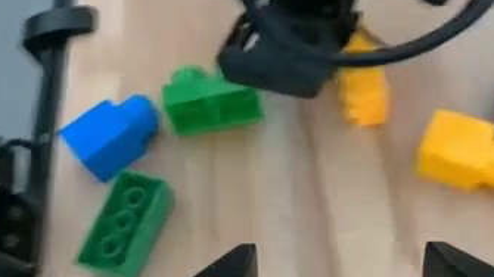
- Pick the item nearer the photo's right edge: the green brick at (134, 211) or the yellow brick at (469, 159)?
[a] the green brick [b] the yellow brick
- [b]
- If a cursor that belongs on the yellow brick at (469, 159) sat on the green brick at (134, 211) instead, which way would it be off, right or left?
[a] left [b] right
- [a]
